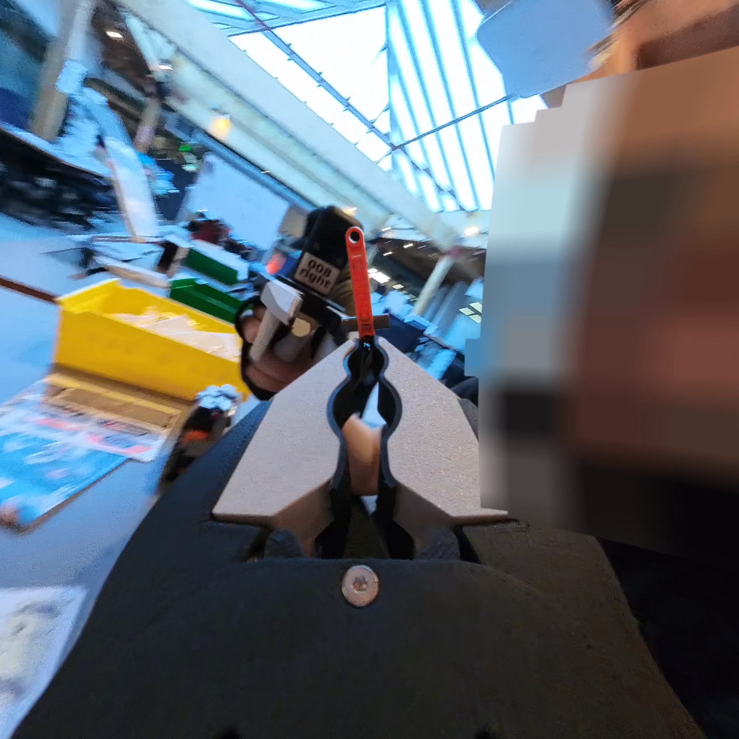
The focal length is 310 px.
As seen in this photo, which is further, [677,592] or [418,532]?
[677,592]

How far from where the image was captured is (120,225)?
4.564 meters

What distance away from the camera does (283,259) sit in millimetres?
3869

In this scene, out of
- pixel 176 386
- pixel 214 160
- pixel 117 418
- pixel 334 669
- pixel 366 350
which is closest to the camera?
pixel 334 669

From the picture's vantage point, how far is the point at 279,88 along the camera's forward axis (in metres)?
4.815

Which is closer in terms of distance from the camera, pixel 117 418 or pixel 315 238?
pixel 315 238

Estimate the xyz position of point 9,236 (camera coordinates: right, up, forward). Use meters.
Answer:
(-3.059, 1.128, 2.637)

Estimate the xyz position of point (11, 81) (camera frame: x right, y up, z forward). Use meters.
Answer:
(-4.899, 3.939, 4.245)

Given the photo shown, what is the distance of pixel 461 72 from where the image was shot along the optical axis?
4.973 metres

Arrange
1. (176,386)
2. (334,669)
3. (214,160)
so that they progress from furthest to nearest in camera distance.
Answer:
(214,160), (176,386), (334,669)

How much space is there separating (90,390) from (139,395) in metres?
0.060

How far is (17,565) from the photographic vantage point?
243mm

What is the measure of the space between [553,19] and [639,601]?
7.854 feet

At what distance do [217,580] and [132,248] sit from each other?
5.684 feet

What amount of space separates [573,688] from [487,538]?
2.2cm

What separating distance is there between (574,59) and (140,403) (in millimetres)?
2516

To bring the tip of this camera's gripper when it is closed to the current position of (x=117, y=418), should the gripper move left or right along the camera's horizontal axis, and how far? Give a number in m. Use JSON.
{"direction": "left", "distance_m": 0.347}

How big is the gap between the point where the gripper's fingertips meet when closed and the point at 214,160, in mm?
4149

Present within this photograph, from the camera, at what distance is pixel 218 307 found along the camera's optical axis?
0.862 meters

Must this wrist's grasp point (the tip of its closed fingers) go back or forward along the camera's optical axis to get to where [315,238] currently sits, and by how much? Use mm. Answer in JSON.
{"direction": "forward", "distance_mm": 141}

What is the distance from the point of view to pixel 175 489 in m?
0.070

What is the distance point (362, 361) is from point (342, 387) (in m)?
0.028

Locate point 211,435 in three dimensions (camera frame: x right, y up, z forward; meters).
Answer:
(-0.191, -0.080, 0.374)

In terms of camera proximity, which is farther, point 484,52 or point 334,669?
point 484,52

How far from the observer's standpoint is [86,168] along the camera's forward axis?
335.7cm

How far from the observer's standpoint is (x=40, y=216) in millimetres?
3513

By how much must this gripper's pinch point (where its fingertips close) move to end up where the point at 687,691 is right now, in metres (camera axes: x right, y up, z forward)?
(0.220, -0.237, 0.062)
